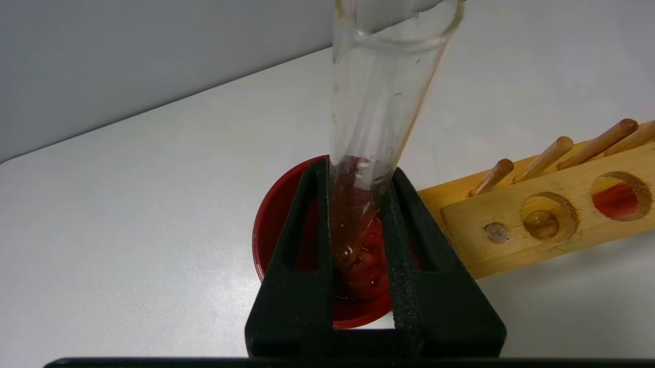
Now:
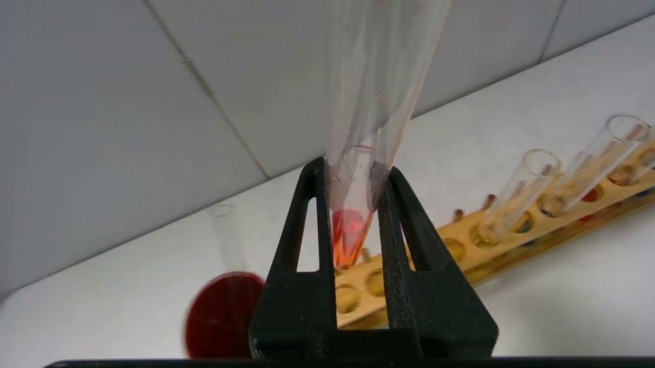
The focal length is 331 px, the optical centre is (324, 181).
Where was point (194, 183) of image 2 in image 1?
[248, 23]
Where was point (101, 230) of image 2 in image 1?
[109, 83]
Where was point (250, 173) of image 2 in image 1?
[329, 20]
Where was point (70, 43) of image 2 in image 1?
out of view
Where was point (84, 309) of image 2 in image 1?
[94, 190]
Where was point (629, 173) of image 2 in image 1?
out of view
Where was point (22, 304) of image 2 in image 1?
[14, 176]
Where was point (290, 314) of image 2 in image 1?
on the gripper
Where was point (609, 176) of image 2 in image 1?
out of view
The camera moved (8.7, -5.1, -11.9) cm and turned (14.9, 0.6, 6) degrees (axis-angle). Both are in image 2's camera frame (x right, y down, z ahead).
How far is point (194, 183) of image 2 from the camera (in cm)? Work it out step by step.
Match in image 1: (248, 23)
Lens distortion: small
Corrected for the turn = (248, 23) rotated by (-14.9, -0.6, -6) degrees = (240, 127)
Shift in y = 127 − 183 = -56 px
Pixels from centre = 127 − 181 = -54 px
Depth = (focal length × move down − pixels from centre × move ahead) ÷ shift = (331 × (-5.1) − (-54) × (-11.9)) ÷ (-56) = (-1688.1 − 642.6) ÷ (-56) = -2330.7 ÷ (-56) = 41.6 cm
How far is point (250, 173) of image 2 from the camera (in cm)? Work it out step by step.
Match in image 1: (329, 20)
Lens distortion: small
Corrected for the turn = (329, 20) rotated by (-14.9, -0.6, -6) degrees = (314, 117)
Shift in x = 314 − 250 = 64 px
Pixels from centre = 314 − 324 = -10 px
Depth = (focal length × move right − pixels from centre × move ahead) ÷ shift = (331 × 8.7 − (-10) × (-11.9)) ÷ 64 = (2879.7 − 119) ÷ 64 = 2760.7 ÷ 64 = 43.1 cm
